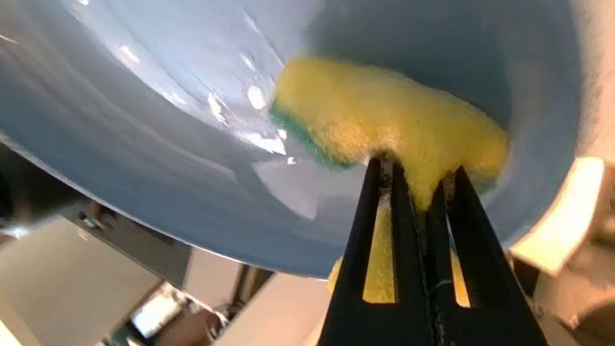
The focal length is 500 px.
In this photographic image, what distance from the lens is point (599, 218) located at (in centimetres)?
97.0

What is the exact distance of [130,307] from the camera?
1.74m

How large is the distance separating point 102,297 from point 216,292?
140.2cm

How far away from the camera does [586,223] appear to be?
0.96 meters

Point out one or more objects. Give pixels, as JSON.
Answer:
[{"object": "sponge", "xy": [387, 120]}]

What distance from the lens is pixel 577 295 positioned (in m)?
1.08

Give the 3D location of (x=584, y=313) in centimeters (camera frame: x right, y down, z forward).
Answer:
(60.8, 31.0, 102.4)

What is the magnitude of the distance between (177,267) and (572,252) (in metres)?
0.88

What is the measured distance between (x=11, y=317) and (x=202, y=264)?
110.8cm

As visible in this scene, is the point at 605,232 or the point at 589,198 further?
the point at 605,232

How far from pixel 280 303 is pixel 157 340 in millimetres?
1717

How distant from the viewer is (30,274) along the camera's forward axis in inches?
66.33

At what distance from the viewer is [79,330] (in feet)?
5.25

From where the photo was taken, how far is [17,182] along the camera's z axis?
434mm

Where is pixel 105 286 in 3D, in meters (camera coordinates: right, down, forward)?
(-0.666, 0.380, 1.744)

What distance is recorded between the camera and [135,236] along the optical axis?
51.2cm
